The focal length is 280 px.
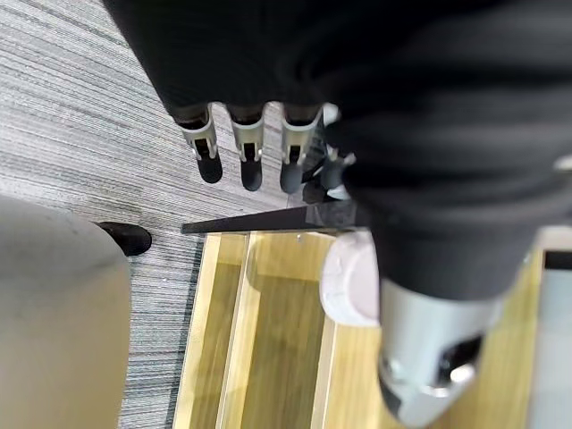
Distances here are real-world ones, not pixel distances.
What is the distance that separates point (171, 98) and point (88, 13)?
665 mm

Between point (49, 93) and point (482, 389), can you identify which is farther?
point (49, 93)

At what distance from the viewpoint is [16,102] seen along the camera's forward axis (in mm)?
470

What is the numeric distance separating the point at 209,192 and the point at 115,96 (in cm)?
25.3

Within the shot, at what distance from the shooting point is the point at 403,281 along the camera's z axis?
0.071 m

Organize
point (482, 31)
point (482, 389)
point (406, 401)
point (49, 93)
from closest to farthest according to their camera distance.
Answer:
1. point (482, 31)
2. point (406, 401)
3. point (482, 389)
4. point (49, 93)

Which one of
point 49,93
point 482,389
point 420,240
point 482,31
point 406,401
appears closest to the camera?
point 482,31

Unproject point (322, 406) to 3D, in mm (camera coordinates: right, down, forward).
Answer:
(27, 161, 256)

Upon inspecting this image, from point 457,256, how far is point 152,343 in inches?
26.24

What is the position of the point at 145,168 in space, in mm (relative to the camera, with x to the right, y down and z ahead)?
(-301, -128, 572)

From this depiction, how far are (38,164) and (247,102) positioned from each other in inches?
23.60

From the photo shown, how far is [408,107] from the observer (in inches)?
1.82

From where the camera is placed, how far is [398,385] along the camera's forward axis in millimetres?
100

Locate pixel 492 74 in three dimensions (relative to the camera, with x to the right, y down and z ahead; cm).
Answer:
(2.7, -2.1, 3.7)

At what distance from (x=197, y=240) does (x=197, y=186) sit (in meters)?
0.124

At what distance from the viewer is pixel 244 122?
137 millimetres

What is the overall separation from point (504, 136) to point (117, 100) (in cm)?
67.1

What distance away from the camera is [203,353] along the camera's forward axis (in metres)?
0.546

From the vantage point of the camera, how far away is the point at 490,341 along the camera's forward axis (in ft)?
1.012

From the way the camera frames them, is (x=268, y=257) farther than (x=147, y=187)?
No

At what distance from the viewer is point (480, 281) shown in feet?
0.200

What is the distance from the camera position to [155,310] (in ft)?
1.944

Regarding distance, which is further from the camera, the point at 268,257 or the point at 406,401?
the point at 268,257
